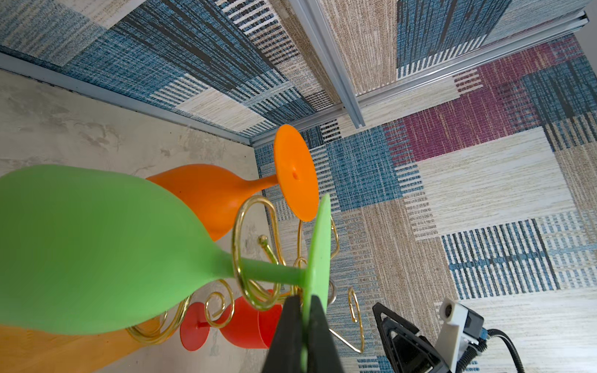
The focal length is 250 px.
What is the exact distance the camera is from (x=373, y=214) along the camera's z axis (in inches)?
30.08

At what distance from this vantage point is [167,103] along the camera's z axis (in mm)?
551

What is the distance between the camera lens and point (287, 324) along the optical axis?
0.079 m

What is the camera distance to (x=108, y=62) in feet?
1.307

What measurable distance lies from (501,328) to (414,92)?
0.626 meters

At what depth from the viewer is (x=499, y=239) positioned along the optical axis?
0.641 metres

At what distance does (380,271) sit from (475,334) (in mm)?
384

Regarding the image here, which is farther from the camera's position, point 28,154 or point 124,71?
point 124,71

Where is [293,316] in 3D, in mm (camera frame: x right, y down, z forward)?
(-1, 38, 82)

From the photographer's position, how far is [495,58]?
643mm

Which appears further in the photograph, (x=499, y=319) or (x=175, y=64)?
(x=499, y=319)

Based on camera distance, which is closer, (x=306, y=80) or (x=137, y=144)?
(x=137, y=144)

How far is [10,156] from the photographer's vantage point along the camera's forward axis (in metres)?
0.304

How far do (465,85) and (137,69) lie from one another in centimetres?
79.6

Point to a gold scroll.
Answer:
(247, 252)

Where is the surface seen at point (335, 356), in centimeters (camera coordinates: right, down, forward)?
(1.0, 4.3, 7.2)

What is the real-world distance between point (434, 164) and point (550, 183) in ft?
0.845

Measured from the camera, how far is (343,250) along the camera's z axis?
80.0 centimetres
